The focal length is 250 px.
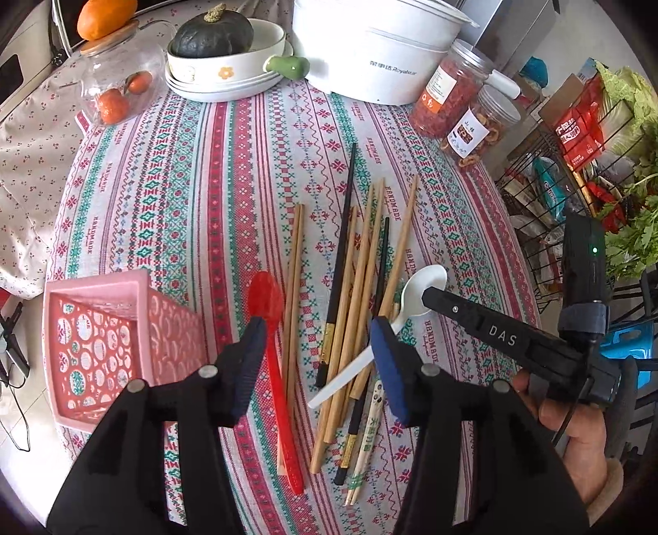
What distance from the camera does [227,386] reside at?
72 mm

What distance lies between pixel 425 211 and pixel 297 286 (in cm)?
16.0

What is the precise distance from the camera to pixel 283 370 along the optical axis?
174 mm

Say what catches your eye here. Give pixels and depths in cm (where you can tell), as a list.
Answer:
- glass jar (119,86)
- red spoon (273,345): 18.1 cm
- white spoon (395,325)
- pink basket (111,341): 12.6 cm
- squash (222,53): 19.1 cm
- white Royalstar pot (370,49): 20.3 cm

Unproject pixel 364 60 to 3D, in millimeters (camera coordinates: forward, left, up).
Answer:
(218, -53, 225)

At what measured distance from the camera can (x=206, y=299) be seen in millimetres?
184

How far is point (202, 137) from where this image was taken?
9.07 inches

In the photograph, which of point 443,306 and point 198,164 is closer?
point 443,306

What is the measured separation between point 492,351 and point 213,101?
422 millimetres

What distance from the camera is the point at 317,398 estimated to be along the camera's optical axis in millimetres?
170

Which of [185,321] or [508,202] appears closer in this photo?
[185,321]

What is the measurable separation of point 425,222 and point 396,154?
0.297 feet

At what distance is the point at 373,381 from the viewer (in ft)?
0.602

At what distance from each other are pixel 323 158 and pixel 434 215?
0.133 meters

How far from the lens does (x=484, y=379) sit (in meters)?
0.195

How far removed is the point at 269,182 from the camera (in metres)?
0.227

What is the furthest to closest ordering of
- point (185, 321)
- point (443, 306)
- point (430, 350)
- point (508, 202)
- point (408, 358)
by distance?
point (508, 202)
point (430, 350)
point (443, 306)
point (185, 321)
point (408, 358)

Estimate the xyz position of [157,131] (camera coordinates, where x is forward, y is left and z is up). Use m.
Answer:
(0.224, 0.187, 0.149)
